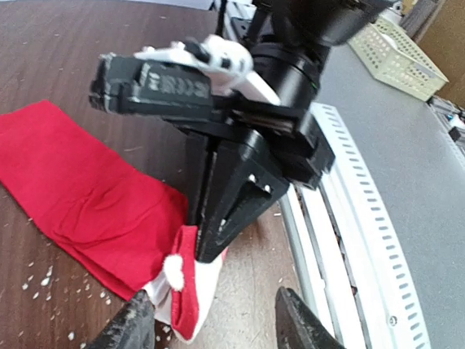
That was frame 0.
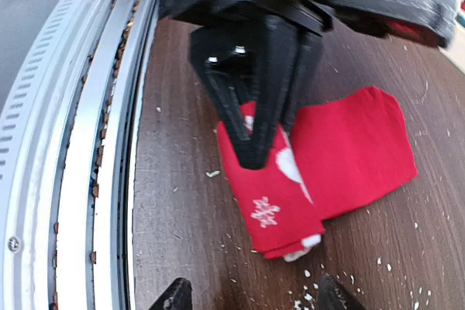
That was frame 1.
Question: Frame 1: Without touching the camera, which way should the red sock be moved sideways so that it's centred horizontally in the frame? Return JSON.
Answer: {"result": "left"}

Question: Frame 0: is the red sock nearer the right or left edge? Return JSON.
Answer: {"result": "left"}

